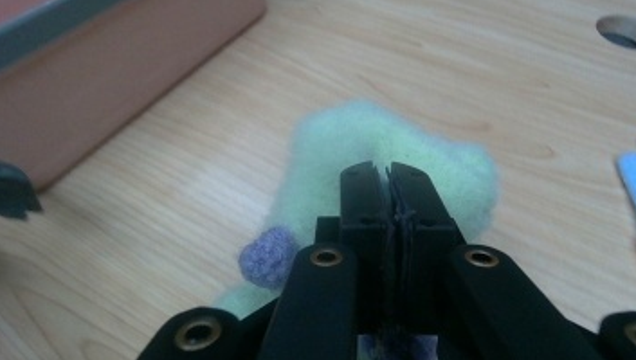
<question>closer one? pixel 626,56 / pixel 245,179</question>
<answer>pixel 245,179</answer>
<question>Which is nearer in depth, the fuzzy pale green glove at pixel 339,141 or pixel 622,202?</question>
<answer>the fuzzy pale green glove at pixel 339,141</answer>
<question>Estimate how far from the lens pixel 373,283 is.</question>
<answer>7.7 cm</answer>
